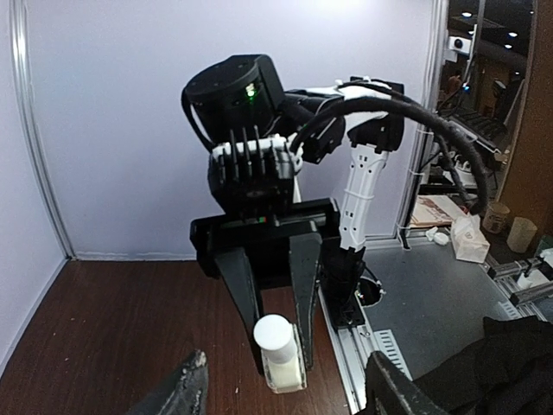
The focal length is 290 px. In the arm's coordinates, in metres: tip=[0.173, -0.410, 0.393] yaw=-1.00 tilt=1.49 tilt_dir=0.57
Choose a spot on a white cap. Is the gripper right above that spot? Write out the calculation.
White cap: at (273, 330)
Going straight down, the gripper lands: below the picture
Gap right in the picture ~ -0.006 m
Gap up in the picture ~ 0.022 m
Picture right, in the arm's axes = (cos(yaw), sin(yaw)) = (cos(-1.00), sin(-1.00)) = (0.540, -0.841)
Picture up, in the arm's axes = (-sin(yaw), cos(yaw)) = (0.841, 0.540)
Move = gap right * picture right + gap up * picture up = -0.006 * (0.540, -0.841) + 0.022 * (0.841, 0.540) = (0.015, 0.017) m
Target = tip + move = (0.173, -0.410) + (0.015, 0.017) = (0.188, -0.393) m
Length of the move = sqrt(0.015**2 + 0.017**2) = 0.023 m
Lined up (within 0.02 m)? 0.023 >= 0.02, so no
